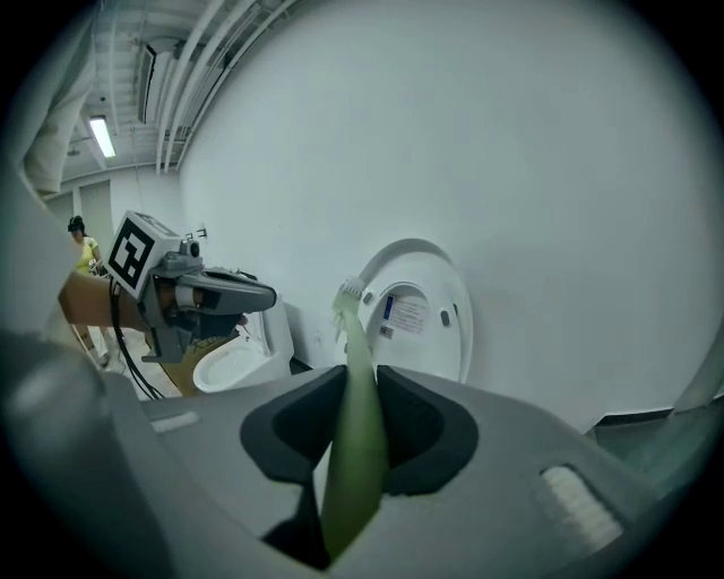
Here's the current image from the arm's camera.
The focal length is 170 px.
How much farther pixel [226, 258] is than the raised lid at [421, 312] from the camera: 85.9 centimetres.
As for pixel [361, 154] and pixel [252, 223], the farther away is pixel [252, 223].
In the comparison between pixel [445, 222] and pixel [372, 343], the closer to the camera is pixel [445, 222].
